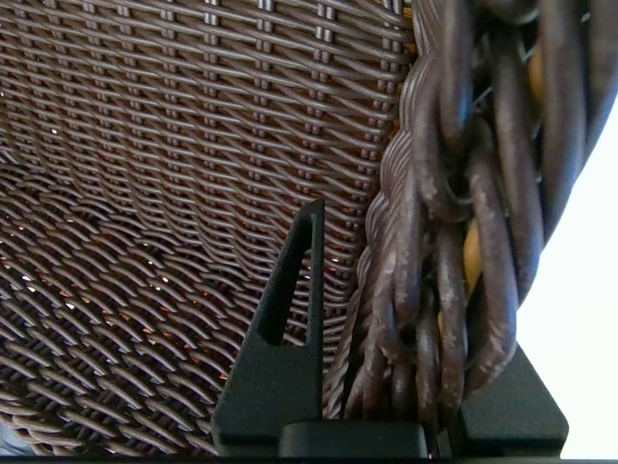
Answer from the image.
please estimate depth for the surface at (x=559, y=287)
[1] 0.23 metres
[2] 0.41 metres
Answer:
1
In three-dimensional space, how far apart are the surface at (x=568, y=238) and the surface at (x=559, y=287)?
[1] 0.03 metres
[2] 0.01 metres
Answer:
1
How far away from the viewer does the surface at (x=613, y=207) sit?
[1] 0.21 metres
[2] 0.75 metres
[3] 0.39 metres
Answer:
1
Does the surface at (x=582, y=426) lie beyond 0.42 metres of the camera?
[1] No
[2] Yes
Answer:
1
Compute the depth of the surface at (x=595, y=298) in camera coordinates.
[1] 0.12 metres
[2] 0.23 metres
Answer:
2
What distance is the surface at (x=604, y=359) from the camera at?
[1] 0.24 metres
[2] 0.41 metres
Answer:
1
Depth of the surface at (x=593, y=192) from the viewer?
[1] 0.21 metres
[2] 0.30 metres
[3] 0.15 metres
Answer:
1
I'd like the distance from the camera to the surface at (x=568, y=238).
[1] 0.10 metres
[2] 0.33 metres
[3] 0.22 metres
[4] 0.15 metres
Answer:
3
